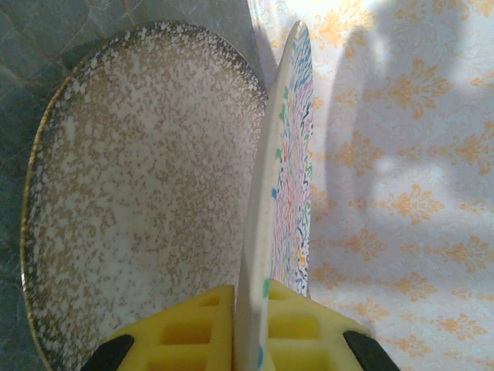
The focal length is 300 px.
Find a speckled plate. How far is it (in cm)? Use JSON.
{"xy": [141, 162], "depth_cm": 18.4}
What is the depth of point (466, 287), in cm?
39.9
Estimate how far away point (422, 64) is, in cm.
28.9
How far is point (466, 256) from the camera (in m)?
0.377
